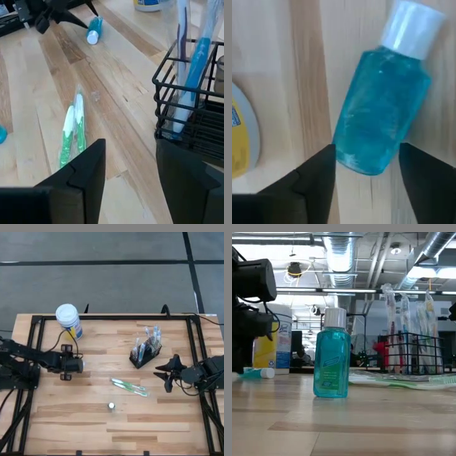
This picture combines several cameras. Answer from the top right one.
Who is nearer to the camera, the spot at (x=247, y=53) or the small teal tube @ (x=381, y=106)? small teal tube @ (x=381, y=106)
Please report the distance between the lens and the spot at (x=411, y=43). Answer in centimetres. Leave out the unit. 8.4
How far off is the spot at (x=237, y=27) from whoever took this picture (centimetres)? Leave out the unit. 17.6
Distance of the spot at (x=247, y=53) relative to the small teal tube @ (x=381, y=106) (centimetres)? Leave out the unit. 13.8
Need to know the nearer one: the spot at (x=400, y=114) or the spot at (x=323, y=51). spot at (x=400, y=114)
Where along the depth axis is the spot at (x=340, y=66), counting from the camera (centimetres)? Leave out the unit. 12.6
